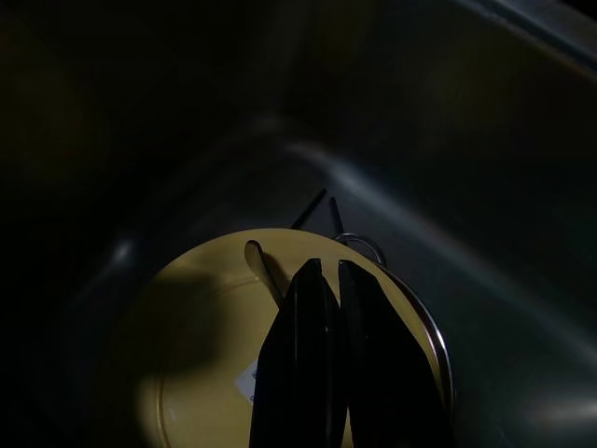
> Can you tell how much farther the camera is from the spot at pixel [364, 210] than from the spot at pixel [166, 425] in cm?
14.1
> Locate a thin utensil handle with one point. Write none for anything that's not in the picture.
[263, 267]
